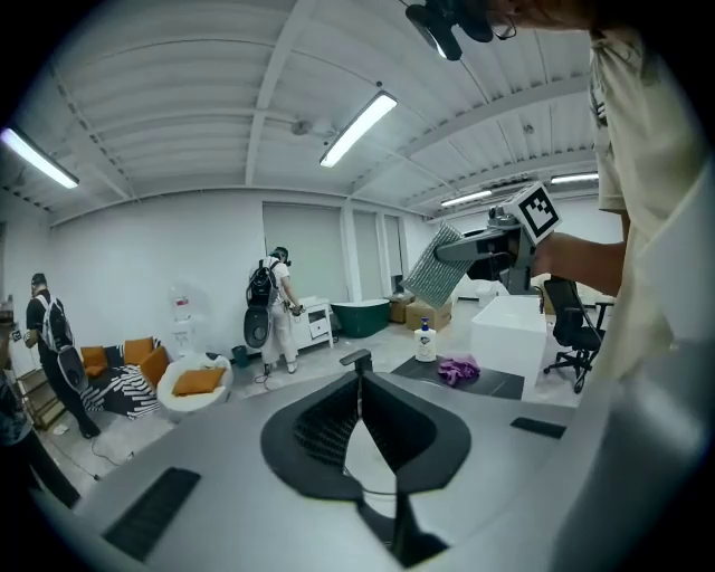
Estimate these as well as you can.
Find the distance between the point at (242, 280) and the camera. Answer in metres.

2.322 m.

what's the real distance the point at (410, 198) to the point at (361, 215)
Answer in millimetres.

1400 mm.

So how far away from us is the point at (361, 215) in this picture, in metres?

3.680 m.

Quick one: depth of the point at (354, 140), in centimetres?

142.3 cm.

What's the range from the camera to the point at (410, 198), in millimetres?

3860 mm.

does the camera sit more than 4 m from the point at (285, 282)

No.

